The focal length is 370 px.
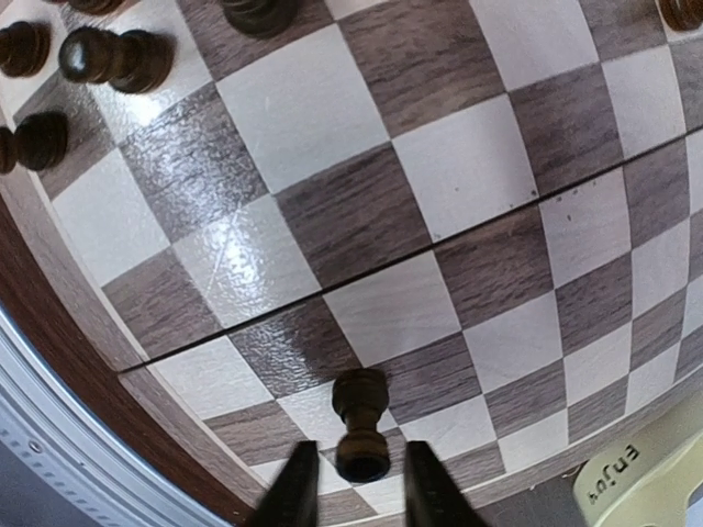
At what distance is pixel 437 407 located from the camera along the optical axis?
0.115 m

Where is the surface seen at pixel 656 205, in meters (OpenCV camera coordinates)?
(0.094, -0.017, 0.090)

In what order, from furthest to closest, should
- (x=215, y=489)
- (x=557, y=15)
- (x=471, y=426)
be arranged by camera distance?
(x=215, y=489) → (x=471, y=426) → (x=557, y=15)

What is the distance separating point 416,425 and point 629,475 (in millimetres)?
151

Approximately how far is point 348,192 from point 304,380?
0.189 feet

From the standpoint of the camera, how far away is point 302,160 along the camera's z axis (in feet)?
0.270

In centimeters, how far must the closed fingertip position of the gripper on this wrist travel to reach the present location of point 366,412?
1.4

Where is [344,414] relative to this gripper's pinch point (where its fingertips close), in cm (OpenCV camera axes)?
(-0.5, -1.2, 0.6)

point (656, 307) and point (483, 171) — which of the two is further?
point (656, 307)

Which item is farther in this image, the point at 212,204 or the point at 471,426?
the point at 471,426

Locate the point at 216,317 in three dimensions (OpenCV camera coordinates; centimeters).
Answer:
(-3.9, 1.6, 9.8)

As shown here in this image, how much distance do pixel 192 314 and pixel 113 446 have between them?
0.453 feet

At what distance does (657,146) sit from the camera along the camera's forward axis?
0.270 ft

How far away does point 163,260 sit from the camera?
90 millimetres

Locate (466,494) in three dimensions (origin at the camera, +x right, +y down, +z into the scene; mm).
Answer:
(50, 107, 142)

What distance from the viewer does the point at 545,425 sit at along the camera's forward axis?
0.125 meters

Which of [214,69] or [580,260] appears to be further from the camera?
[580,260]

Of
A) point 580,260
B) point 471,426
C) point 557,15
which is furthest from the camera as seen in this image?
point 471,426

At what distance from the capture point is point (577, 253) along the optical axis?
9.5 cm

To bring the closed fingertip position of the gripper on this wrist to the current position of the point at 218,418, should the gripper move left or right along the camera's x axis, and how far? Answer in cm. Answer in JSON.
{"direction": "left", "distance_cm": 4.9}

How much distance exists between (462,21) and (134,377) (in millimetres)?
140

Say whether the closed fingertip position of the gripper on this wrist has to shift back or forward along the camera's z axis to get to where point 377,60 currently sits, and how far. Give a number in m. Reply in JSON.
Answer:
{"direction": "back", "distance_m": 0.018}

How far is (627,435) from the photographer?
13.8 centimetres

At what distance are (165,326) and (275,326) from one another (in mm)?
34

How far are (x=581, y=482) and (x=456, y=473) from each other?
0.130 m

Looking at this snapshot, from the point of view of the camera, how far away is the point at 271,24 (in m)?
0.067

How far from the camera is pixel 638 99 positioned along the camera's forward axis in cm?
7.7
